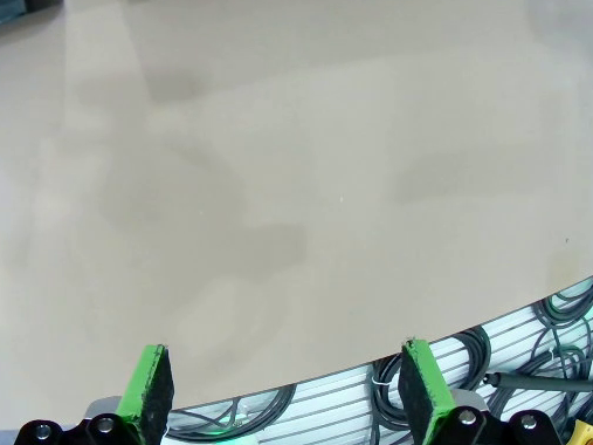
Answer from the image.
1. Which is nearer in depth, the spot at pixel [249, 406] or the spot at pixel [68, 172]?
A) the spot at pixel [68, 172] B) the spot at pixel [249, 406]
A) the spot at pixel [68, 172]
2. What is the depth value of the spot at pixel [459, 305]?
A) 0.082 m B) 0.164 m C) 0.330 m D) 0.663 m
C) 0.330 m
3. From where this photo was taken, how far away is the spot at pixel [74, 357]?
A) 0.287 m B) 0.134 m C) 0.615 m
A) 0.287 m
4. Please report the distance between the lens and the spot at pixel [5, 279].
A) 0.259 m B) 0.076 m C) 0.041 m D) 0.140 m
A) 0.259 m
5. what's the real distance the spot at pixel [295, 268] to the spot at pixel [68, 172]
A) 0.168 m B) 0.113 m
A) 0.168 m
